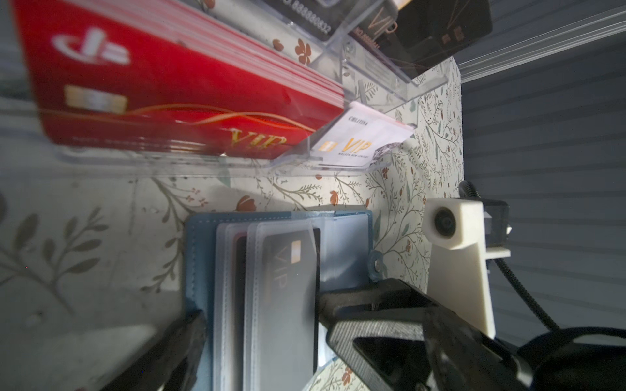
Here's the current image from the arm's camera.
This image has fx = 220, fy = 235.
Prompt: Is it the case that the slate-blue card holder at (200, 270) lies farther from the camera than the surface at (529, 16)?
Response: No

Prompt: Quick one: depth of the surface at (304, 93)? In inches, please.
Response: 3.0 in

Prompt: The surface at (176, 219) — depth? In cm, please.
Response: 9.5 cm

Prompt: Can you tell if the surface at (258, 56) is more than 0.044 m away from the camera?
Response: Yes

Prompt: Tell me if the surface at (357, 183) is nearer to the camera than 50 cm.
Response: Yes

